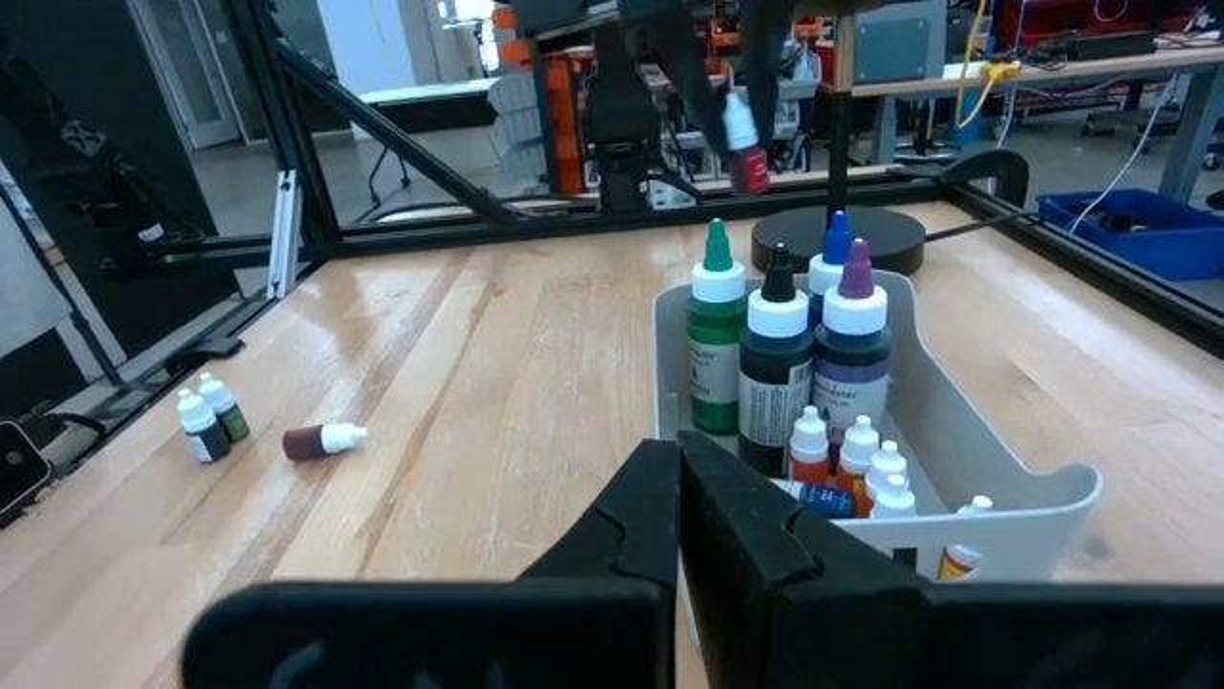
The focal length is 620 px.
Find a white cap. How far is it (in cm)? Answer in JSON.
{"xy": [809, 439], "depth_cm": 29.0}
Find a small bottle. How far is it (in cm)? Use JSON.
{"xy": [215, 393], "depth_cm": 39.3}
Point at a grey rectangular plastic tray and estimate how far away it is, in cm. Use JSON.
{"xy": [962, 462], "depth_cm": 26.9}
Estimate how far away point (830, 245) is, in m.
0.305
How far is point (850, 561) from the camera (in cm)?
6.2
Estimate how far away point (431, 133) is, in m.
3.735
